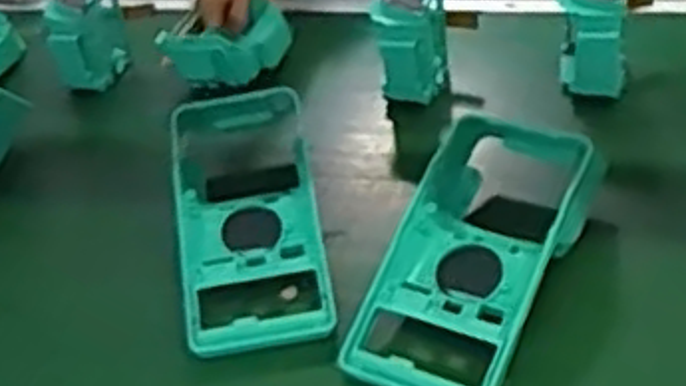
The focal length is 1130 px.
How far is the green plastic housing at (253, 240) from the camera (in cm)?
66.6
